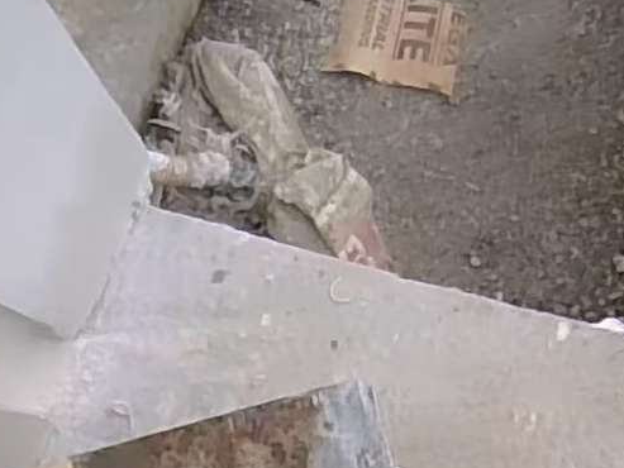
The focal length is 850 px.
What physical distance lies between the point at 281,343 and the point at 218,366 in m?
0.031

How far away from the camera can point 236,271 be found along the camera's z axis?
16.04 inches

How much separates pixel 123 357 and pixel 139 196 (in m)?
0.078

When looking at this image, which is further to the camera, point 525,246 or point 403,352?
point 525,246

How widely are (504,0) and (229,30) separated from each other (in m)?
0.241

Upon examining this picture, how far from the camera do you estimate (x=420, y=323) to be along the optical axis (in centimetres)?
39.5

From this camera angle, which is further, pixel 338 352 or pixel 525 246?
pixel 525 246

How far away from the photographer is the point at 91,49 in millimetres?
521

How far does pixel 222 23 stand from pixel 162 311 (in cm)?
36.9

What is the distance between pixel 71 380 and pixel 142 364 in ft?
0.106

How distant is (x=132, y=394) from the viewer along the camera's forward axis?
0.392 m

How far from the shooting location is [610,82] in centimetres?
71.1

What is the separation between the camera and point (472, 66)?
0.703 m

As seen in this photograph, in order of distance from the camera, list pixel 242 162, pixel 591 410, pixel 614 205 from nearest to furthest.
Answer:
pixel 591 410 < pixel 242 162 < pixel 614 205

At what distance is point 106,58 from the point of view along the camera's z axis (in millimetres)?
542

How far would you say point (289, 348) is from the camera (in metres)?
0.396

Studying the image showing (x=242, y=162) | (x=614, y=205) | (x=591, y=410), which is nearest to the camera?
(x=591, y=410)

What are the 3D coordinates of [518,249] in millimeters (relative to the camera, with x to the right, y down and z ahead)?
(160, 12, 651)

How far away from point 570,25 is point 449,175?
7.44 inches

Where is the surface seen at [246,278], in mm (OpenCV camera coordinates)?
(-31, 21, 406)

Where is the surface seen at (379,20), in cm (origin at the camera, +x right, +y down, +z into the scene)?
(5.7, -18.0, 71.2)

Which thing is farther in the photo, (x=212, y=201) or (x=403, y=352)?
(x=212, y=201)

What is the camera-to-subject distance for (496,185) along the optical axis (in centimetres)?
66.8
